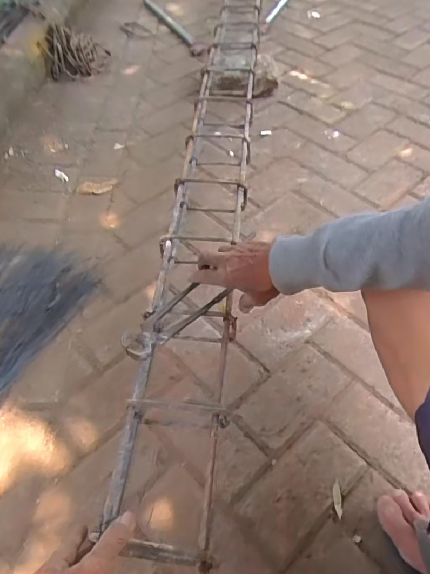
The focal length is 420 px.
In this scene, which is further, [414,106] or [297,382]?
[414,106]

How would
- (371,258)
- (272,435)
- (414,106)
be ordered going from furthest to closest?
1. (414,106)
2. (272,435)
3. (371,258)

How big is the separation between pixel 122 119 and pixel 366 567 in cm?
110.1

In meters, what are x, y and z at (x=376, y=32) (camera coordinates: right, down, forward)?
(0.596, -0.938, 1.547)

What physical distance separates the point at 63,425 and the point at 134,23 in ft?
4.246

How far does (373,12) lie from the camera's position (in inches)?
64.74

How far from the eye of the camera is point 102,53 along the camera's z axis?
125.1 cm

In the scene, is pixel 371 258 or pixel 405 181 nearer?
pixel 371 258

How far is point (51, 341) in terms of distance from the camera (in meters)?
0.746

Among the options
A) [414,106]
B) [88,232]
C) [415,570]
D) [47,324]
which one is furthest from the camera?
[414,106]

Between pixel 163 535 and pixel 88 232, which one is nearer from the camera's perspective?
pixel 163 535

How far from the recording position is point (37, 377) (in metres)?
0.711

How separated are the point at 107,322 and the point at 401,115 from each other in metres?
1.027

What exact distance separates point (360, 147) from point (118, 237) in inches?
26.88

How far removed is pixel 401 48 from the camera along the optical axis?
1472mm

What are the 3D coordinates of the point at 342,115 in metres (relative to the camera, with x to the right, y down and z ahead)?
(0.363, -0.486, 1.194)

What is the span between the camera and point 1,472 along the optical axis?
2.074 feet

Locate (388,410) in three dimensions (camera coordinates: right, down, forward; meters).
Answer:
(0.289, 0.205, 0.698)

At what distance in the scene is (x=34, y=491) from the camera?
0.623m

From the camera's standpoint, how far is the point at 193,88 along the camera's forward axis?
1248 mm

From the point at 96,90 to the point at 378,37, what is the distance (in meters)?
1.034

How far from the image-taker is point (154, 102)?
118.2 cm

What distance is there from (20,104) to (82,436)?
0.839 m
